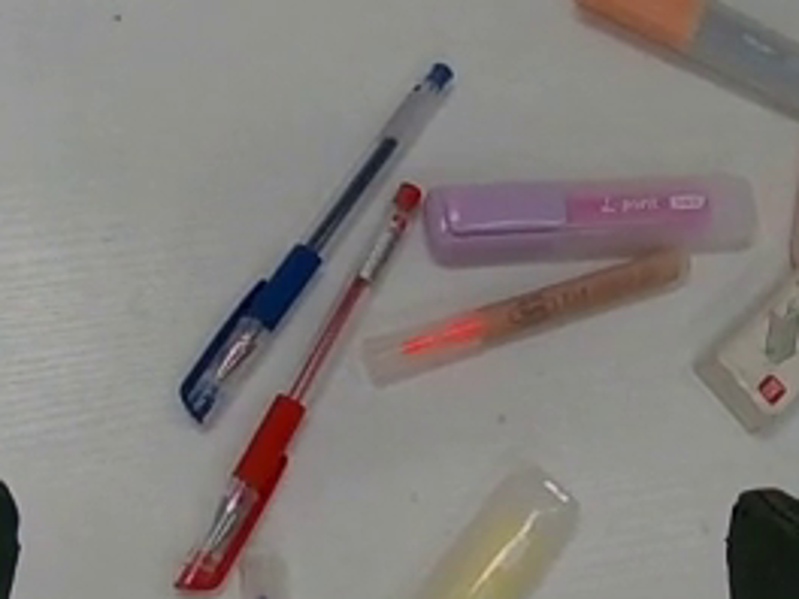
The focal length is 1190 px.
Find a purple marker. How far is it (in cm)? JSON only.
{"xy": [585, 216], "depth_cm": 39.2}
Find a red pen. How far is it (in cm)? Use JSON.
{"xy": [298, 391], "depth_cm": 36.6}
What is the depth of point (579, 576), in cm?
37.5
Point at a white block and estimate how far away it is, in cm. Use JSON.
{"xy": [779, 343], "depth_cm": 39.5}
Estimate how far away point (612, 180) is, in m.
0.413
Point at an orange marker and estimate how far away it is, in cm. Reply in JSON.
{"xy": [718, 34], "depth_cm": 42.1}
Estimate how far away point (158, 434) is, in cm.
35.6
